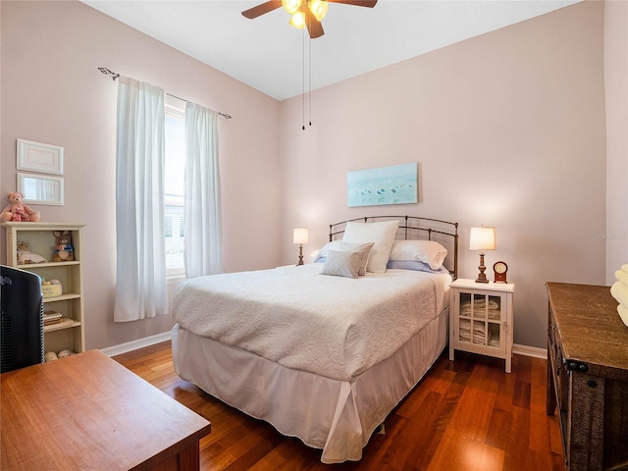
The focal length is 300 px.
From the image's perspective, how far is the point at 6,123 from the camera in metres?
2.16

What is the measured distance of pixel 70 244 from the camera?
237cm

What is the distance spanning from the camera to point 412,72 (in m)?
3.28

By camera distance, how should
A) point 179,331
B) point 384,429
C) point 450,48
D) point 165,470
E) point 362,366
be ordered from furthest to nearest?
point 450,48 → point 179,331 → point 384,429 → point 362,366 → point 165,470

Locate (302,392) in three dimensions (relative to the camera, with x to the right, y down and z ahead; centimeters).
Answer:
(-6, 78, 148)

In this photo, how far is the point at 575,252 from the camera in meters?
2.49

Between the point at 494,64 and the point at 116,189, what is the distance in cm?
366

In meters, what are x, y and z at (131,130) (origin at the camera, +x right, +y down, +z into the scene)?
(-1.66, -0.96, 2.74)

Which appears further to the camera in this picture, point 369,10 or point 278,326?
point 369,10

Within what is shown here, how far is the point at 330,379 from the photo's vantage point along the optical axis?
1.39m

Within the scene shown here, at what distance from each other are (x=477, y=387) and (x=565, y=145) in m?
2.09

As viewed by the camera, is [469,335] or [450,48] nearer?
[469,335]

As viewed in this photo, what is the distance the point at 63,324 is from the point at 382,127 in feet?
11.5

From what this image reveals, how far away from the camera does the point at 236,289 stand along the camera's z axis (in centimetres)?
191

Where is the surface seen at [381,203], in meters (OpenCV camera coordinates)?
(0.77, -0.37, 3.46)

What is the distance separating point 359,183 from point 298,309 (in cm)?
239

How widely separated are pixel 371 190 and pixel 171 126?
7.57 ft

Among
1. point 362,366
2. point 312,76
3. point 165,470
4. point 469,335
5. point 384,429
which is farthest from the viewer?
point 312,76

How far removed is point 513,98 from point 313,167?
7.51 feet

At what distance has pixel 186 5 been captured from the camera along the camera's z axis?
2.55 meters

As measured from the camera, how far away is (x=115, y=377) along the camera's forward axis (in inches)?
29.1

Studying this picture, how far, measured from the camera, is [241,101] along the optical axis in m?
3.89

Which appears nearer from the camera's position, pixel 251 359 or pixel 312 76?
pixel 251 359
